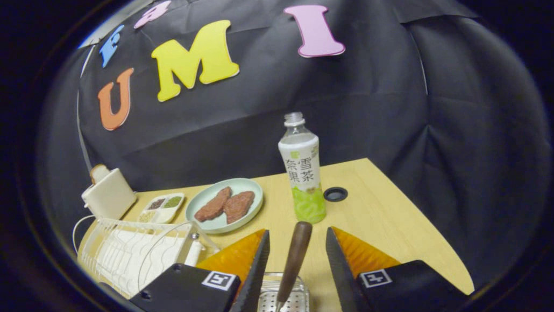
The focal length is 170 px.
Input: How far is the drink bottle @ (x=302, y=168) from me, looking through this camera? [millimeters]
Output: 236 mm or so.
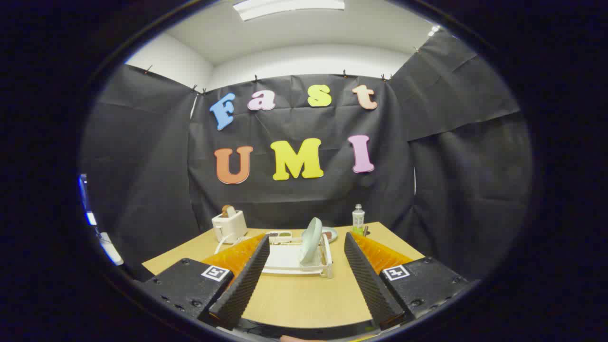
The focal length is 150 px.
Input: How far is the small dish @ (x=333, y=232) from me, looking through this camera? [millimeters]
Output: 765 mm or so.
